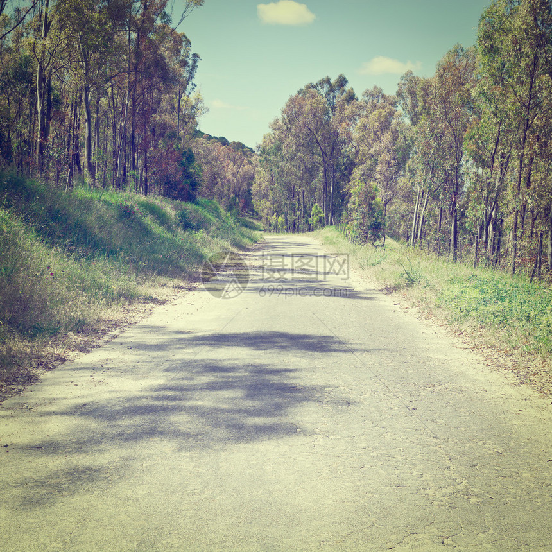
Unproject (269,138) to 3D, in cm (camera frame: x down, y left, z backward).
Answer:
(-2311, 103, -7569)

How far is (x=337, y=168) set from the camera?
61.0 meters

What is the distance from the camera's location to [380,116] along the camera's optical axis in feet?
172

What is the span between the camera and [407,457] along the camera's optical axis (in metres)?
3.88

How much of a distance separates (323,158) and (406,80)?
1442 cm

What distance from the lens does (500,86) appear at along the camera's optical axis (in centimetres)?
2350

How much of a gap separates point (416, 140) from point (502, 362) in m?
37.4

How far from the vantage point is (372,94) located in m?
58.0

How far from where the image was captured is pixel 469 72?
35344mm

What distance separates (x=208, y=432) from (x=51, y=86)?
109ft

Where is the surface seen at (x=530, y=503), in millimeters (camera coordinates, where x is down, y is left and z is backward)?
(1658, -1855, -3271)

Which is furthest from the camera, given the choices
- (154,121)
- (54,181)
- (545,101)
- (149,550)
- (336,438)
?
(154,121)

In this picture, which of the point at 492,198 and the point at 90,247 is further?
the point at 492,198

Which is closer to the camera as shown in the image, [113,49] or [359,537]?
[359,537]

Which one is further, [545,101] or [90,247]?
[545,101]

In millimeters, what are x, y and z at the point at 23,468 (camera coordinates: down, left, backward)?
(1561, 2044, -3633)

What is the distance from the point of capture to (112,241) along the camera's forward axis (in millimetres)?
13883

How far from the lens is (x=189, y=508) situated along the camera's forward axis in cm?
313

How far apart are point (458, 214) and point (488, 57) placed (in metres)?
26.9

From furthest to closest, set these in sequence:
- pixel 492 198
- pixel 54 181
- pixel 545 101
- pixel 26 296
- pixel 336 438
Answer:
pixel 492 198, pixel 545 101, pixel 54 181, pixel 26 296, pixel 336 438

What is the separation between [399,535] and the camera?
2906mm

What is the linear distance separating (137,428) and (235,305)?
277 inches

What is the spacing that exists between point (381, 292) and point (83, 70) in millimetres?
23332
